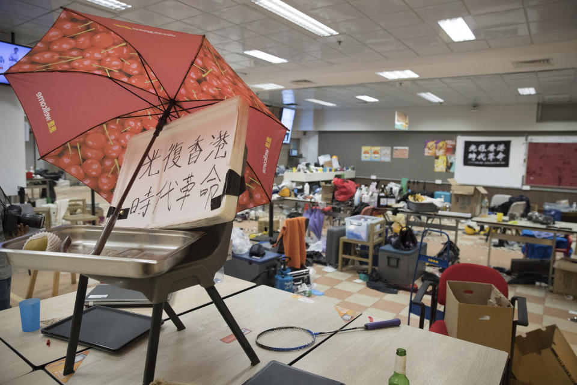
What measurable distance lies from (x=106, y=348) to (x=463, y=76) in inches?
283

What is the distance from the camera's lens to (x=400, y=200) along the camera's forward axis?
6.25 meters

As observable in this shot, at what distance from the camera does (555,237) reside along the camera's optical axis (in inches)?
181

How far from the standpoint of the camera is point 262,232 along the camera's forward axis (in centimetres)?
639

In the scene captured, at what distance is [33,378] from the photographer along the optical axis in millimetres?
1025

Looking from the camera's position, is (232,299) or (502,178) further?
(502,178)

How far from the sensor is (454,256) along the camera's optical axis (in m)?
4.70

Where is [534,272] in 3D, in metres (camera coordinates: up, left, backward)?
(-1.09, -3.33, -4.97)

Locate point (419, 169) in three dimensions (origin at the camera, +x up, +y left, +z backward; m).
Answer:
(0.74, -4.19, -11.75)

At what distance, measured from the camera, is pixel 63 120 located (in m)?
1.15

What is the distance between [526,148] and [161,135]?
11313 millimetres

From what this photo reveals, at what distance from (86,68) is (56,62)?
9 cm

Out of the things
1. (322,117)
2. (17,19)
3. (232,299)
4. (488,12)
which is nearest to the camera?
(232,299)

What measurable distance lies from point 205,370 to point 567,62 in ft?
22.2

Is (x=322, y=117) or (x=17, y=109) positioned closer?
(x=17, y=109)

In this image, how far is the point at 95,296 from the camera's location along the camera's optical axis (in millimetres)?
1573

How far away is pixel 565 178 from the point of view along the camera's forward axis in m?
9.51

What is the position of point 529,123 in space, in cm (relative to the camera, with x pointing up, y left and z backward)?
(187, -653, -995)

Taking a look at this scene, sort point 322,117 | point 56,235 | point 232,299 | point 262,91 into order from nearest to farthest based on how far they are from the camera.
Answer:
point 56,235 → point 232,299 → point 262,91 → point 322,117

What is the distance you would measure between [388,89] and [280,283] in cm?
681

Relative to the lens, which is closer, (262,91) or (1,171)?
(1,171)

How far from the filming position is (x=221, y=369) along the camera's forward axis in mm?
1096

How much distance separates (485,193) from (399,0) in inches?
135
